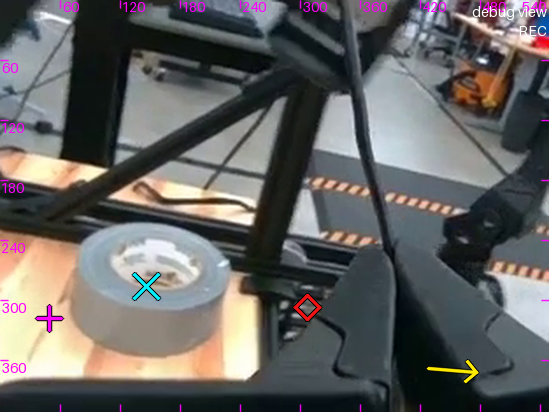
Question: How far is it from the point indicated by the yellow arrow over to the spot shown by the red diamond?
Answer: 62.1 cm

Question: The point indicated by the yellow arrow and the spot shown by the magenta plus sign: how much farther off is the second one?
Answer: 46.9 cm

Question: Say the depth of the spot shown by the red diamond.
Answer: 67.2 cm

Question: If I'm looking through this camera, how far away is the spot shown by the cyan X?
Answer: 52.3 cm

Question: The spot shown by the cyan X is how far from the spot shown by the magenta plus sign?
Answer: 8.8 cm

